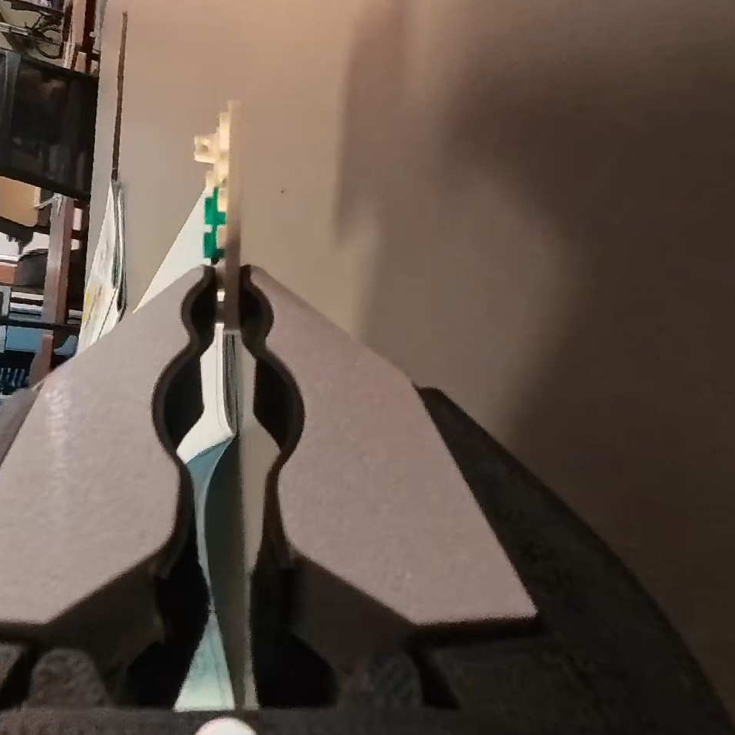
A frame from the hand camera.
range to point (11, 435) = 7.8 cm.
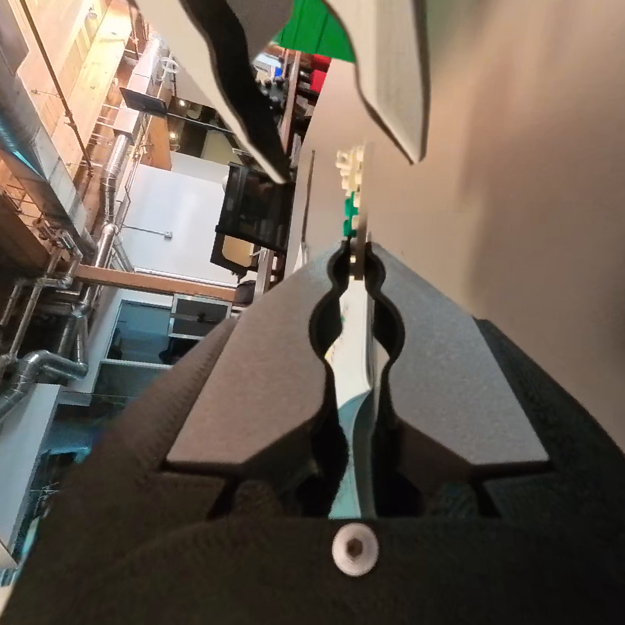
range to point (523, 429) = 6.7 cm.
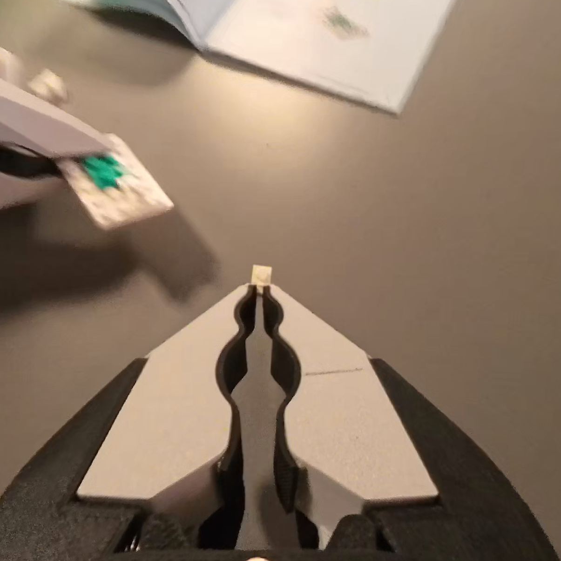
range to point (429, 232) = 19.2 cm.
